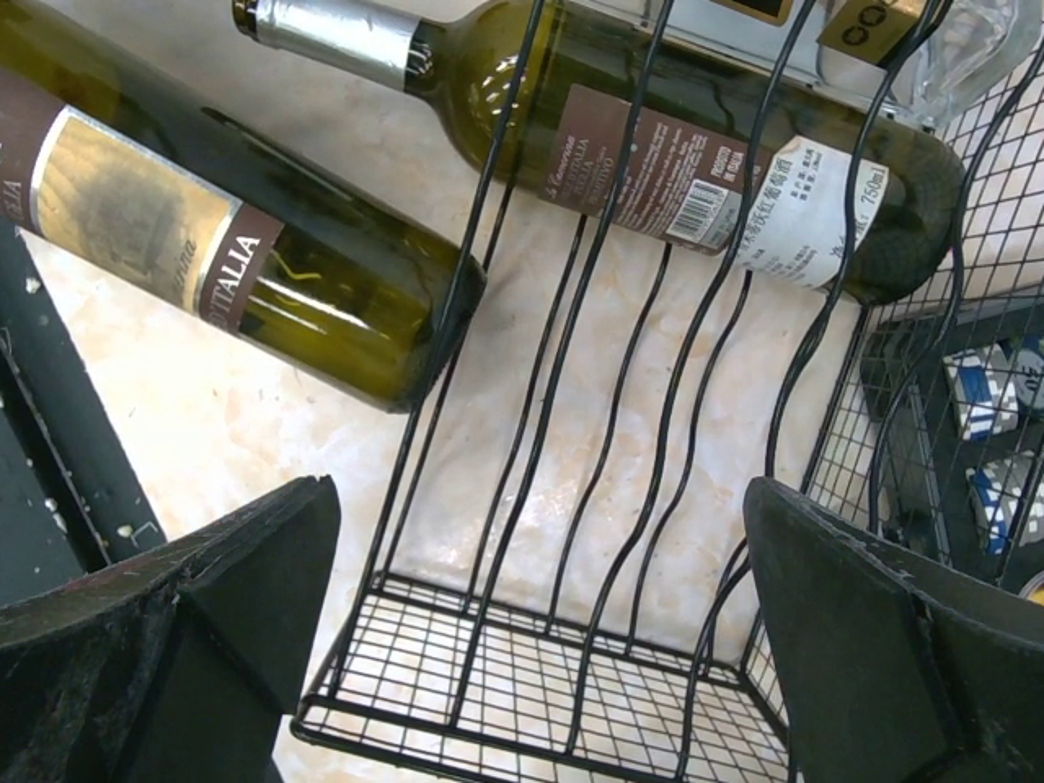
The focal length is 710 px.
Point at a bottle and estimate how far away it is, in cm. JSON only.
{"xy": [31, 115], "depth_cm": 22.2}
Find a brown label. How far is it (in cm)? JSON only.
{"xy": [681, 194], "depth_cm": 26.8}
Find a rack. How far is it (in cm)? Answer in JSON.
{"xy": [493, 681], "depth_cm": 36.4}
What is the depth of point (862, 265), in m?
0.283
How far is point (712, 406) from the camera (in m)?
0.355
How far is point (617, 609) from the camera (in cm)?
36.3
